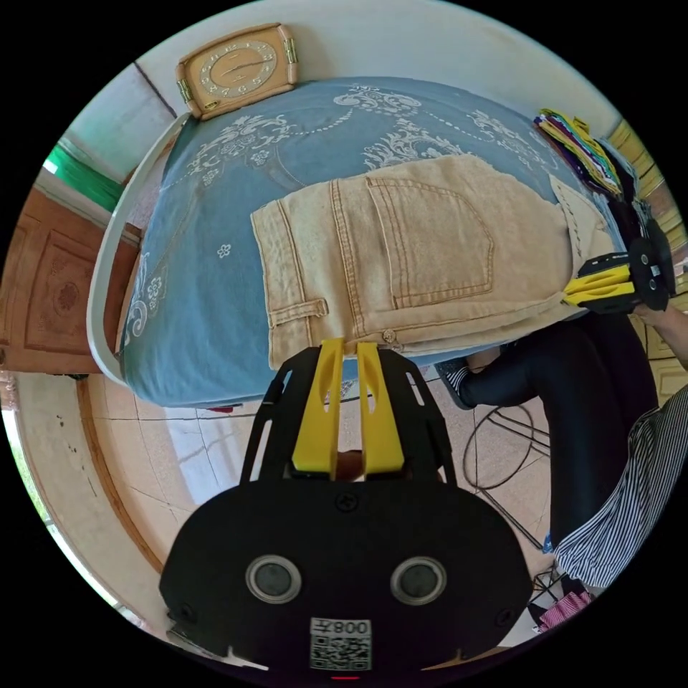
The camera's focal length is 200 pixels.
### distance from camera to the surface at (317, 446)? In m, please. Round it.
Approximately 0.07 metres.

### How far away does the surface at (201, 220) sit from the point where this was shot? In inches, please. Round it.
Roughly 10 inches from the viewpoint.

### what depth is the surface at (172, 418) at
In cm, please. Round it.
About 81 centimetres from the camera.

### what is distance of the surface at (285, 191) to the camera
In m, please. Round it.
Somewhere near 0.25 metres.

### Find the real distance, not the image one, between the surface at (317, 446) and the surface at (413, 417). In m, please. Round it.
Around 0.04 metres, point to point.

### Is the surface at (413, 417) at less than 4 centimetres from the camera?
No.

